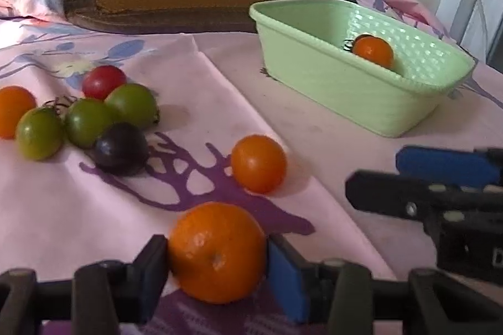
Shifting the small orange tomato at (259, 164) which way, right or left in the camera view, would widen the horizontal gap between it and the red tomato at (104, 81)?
right
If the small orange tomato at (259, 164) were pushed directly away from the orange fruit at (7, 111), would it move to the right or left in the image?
right
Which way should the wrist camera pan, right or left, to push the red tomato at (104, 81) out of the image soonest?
right
